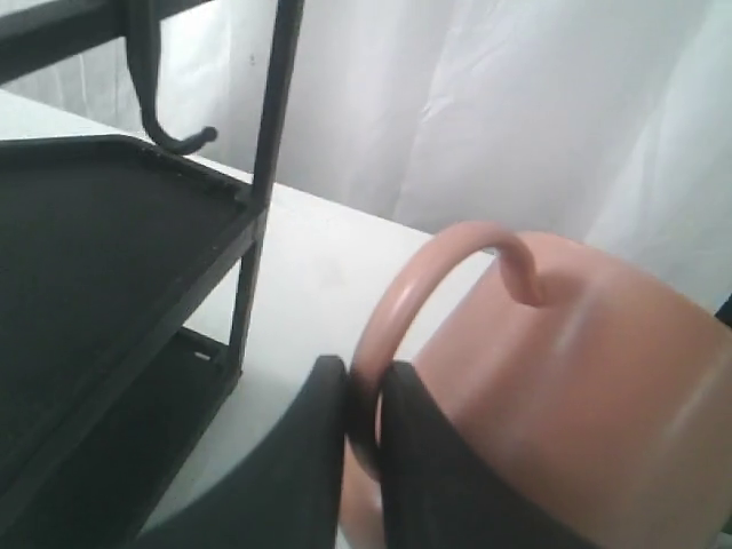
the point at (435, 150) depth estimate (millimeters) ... 704
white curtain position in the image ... (514, 103)
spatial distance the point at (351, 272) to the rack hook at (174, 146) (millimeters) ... 391
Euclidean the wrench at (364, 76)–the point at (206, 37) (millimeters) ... Can't see any wrench.
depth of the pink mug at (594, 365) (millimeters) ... 125
